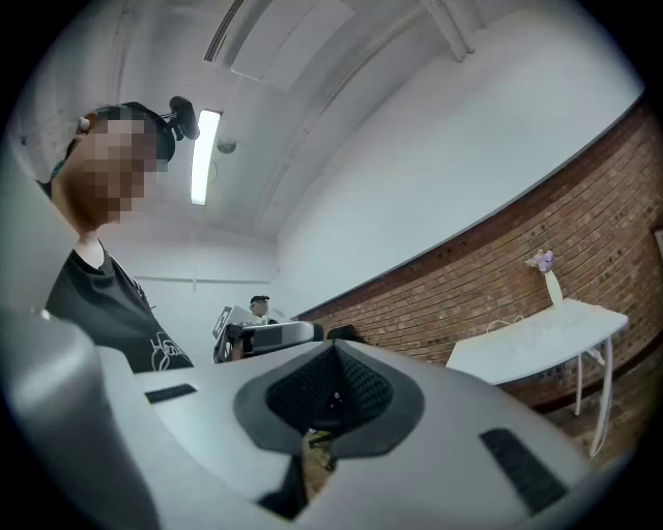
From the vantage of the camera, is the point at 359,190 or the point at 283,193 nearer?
the point at 359,190

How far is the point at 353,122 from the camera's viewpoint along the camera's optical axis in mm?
1572

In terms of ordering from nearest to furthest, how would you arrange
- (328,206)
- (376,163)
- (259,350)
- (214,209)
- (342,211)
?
1. (259,350)
2. (376,163)
3. (342,211)
4. (328,206)
5. (214,209)

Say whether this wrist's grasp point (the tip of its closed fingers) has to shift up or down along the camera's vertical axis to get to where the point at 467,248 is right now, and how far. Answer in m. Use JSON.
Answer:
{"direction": "up", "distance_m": 0.164}

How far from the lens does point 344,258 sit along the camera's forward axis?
1644 millimetres

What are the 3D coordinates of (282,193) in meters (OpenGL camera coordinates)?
(-0.835, 1.166, -2.351)

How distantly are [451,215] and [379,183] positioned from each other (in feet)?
2.38

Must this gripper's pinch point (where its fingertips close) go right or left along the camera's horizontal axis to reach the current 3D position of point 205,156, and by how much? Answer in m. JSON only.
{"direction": "left", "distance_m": 1.396}

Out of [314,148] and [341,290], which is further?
[314,148]

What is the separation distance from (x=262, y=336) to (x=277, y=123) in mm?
2255

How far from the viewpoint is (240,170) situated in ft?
6.00

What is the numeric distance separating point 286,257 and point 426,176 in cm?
241.8

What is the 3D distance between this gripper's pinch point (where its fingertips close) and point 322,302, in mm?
1827

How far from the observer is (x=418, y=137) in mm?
1037

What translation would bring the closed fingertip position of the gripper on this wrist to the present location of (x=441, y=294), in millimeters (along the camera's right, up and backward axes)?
(816, -171, -920)

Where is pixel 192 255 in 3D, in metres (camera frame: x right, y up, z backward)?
(-2.404, 0.161, -2.128)

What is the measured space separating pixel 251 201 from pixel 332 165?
144.4 cm

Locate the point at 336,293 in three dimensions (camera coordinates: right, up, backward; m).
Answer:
(0.028, -0.320, -1.712)

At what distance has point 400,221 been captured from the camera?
3.879ft

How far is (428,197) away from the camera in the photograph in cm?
100.6

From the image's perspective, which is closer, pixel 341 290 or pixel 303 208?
pixel 341 290

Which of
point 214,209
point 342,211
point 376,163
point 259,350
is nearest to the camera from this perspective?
point 259,350

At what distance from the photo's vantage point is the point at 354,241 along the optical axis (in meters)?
1.54

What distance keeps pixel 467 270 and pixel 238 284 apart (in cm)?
300.9

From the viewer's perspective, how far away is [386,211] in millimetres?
1281

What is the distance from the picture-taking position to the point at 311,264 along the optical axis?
83.45 inches

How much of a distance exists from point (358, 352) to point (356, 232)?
1.51 m
